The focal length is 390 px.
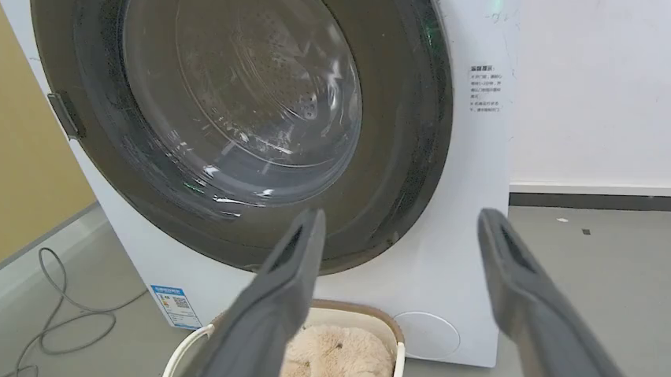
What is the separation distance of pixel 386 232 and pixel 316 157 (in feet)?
0.468

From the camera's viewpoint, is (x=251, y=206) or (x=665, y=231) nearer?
(x=251, y=206)

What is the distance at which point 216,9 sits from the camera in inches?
18.12

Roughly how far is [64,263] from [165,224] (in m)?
0.766

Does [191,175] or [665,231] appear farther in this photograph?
[665,231]

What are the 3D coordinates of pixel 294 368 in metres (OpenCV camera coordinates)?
(-0.056, 0.250, 0.541)

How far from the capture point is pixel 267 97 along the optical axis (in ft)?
1.674

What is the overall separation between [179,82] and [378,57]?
0.954 ft

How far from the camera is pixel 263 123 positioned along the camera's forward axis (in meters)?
0.533

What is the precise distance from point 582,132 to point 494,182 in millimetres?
573

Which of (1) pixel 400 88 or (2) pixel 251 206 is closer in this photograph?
(1) pixel 400 88

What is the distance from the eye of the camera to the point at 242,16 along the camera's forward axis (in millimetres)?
456

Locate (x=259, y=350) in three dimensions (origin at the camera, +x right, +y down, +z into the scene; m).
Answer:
(-0.014, 0.029, 0.071)

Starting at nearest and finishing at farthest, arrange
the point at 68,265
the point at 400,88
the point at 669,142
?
1. the point at 400,88
2. the point at 669,142
3. the point at 68,265

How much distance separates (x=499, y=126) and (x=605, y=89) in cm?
57.8

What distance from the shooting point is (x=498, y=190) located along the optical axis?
40.9cm

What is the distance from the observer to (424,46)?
327 millimetres

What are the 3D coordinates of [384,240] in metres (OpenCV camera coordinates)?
(0.058, 0.062, 0.455)

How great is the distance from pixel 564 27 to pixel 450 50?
1.800ft

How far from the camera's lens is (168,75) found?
1.716 feet

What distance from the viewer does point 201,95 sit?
0.535 m

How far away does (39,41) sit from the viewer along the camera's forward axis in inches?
18.70

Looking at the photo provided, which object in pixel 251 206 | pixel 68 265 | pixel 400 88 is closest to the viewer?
pixel 400 88
